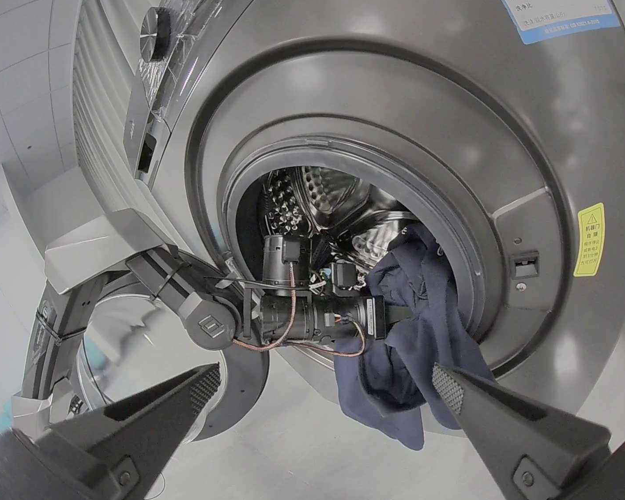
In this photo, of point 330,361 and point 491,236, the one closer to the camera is point 491,236.
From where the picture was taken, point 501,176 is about 11.0 cm away.
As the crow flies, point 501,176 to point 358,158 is 9.5 cm.
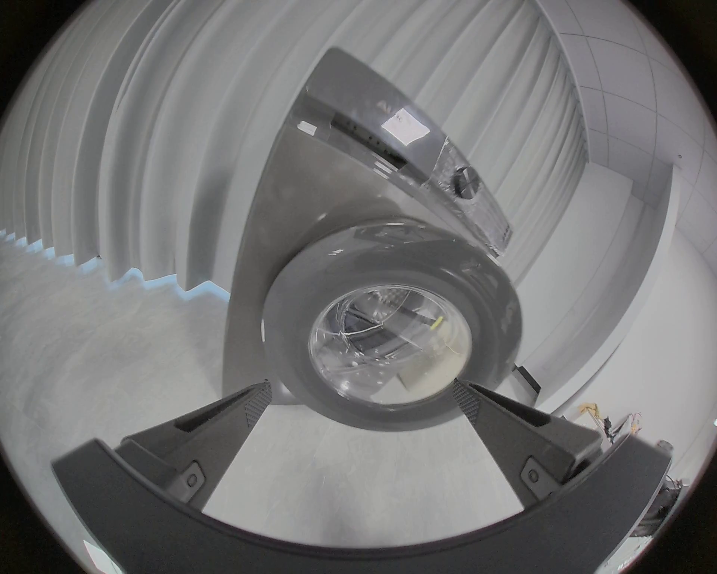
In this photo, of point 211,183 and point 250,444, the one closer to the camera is point 250,444.
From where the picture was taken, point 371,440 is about 61.2 cm away.
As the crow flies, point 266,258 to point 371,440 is 73.3 cm.
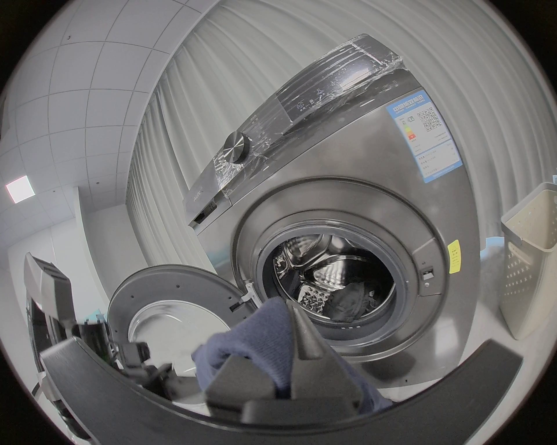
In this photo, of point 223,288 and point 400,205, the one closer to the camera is point 400,205.
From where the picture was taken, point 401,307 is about 19.7 cm away.
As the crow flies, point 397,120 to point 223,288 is 45.5 cm.
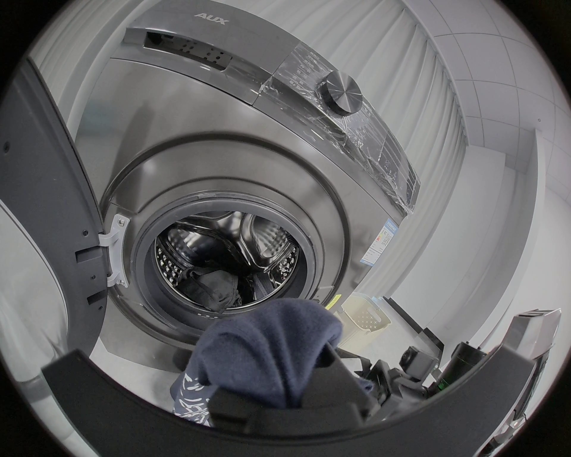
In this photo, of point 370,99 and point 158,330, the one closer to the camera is point 158,330.
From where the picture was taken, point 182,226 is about 43.8 cm away.
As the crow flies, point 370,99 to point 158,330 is 131.6 cm.
